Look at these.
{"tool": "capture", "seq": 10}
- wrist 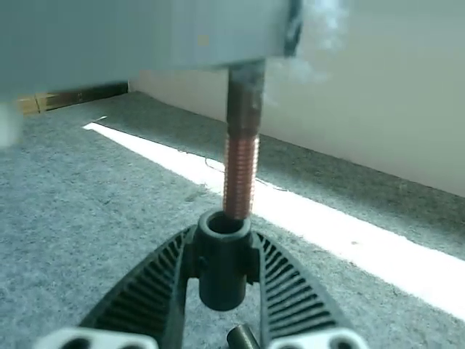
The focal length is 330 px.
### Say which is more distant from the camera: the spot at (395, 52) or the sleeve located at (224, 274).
The farther one is the spot at (395, 52).

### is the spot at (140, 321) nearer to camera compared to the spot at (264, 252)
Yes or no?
Yes

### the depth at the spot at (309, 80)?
Close to 48.6 centimetres.

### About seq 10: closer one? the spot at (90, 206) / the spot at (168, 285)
The spot at (168, 285) is nearer the lens.

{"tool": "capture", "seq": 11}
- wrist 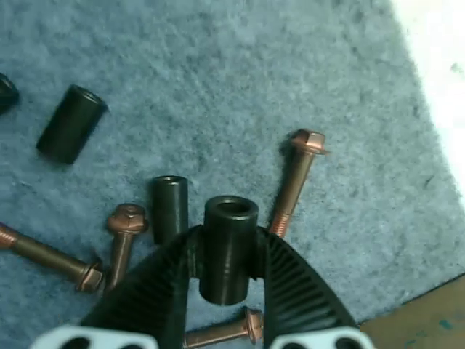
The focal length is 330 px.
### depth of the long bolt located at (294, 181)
Approximately 17.1 centimetres.

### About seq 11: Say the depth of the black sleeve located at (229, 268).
Close to 11.3 centimetres.

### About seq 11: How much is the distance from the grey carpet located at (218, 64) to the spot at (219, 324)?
Roughly 14.4 centimetres.

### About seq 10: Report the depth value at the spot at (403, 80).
It's 41.3 centimetres away.

